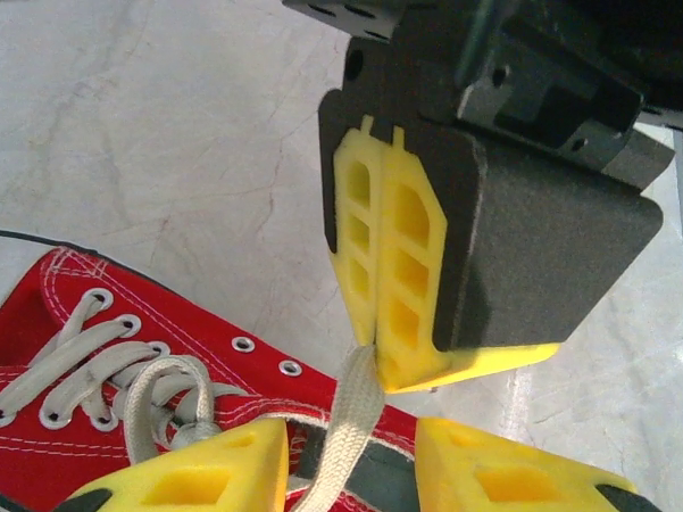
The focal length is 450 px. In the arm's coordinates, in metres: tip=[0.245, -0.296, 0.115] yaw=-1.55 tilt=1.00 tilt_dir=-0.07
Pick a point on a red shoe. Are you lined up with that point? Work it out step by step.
Red shoe: at (44, 455)
Spot straight below the gripper: (351, 443)
Offset right in the picture ≈ -0.089 m
Offset up in the picture ≈ 0.007 m (measured in the arm's xy plane; from this camera angle, the point appears below the landing spot)
Picture right, in the arm's axes = (cos(yaw), sin(yaw)) = (cos(-1.55), sin(-1.55)) = (0.021, -1.000)
Picture up, in the arm's axes = (-sin(yaw), cos(yaw)) = (1.000, 0.021)
Move = offset right × picture right + offset up × picture up = -0.089 × (0.021, -1.000) + 0.007 × (1.000, 0.021) = (0.005, 0.089) m
Goal = tip + move = (0.245, -0.296) + (0.005, 0.089) = (0.250, -0.207) m
Distance to move = √(0.005² + 0.089²) = 0.089 m
Lined up (within 0.02 m)? 0.089 ≥ 0.02, so no
